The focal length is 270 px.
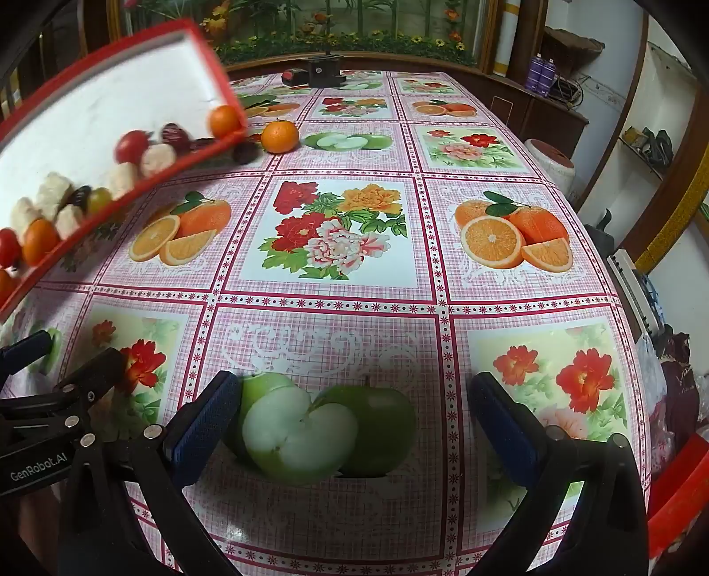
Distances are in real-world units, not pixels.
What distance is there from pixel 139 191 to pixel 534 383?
26.9 cm

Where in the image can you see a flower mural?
[345,26]

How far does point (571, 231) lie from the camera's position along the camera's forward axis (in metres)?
0.150

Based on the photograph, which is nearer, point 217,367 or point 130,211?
point 217,367

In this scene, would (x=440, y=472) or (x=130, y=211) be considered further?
(x=130, y=211)

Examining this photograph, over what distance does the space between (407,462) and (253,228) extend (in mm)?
157

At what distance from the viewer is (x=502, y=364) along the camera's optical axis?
112mm

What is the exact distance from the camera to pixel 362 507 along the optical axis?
0.269ft

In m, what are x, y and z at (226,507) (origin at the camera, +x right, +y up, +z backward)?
(-0.052, -0.088, -0.078)

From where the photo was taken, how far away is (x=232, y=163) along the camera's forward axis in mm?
214

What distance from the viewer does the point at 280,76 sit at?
419mm

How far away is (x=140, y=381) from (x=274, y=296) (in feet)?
0.296

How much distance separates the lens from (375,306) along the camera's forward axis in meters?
0.133

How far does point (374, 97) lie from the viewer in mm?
320

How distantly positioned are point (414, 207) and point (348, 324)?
0.318 ft

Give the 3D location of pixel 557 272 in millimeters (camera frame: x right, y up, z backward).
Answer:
(128, 14, -134)

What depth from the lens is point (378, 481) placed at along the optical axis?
0.088m
